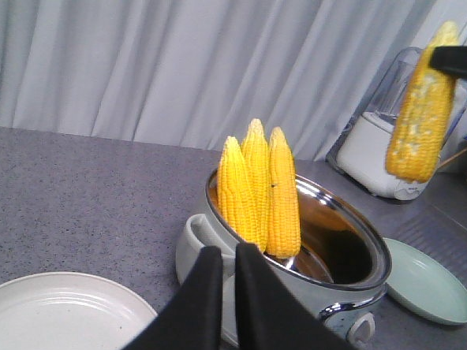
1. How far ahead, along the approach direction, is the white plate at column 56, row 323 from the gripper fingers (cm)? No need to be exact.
20cm
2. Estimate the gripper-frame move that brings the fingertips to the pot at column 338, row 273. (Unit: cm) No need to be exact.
right 16cm; down 25cm; forward 33cm
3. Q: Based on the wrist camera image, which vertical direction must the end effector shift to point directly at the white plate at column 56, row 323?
down
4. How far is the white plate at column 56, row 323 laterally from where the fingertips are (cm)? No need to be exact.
left 16cm
